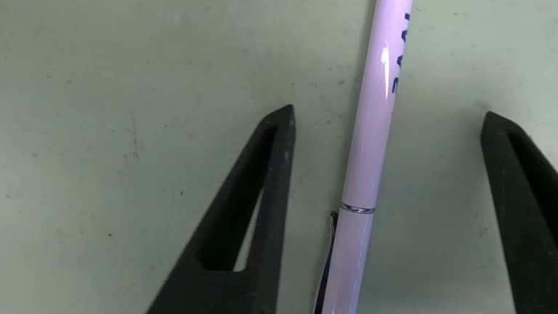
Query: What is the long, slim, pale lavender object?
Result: It is a pen.
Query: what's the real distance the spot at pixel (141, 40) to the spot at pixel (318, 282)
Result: about 8 centimetres
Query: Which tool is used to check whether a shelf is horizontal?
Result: A spirit level
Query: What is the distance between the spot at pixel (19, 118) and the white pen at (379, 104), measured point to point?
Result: about 9 centimetres
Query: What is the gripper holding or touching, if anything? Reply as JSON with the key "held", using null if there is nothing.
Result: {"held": null}
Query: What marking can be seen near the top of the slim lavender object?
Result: It has dark blue lettering running along it.
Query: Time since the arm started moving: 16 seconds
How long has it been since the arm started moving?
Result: 16 seconds
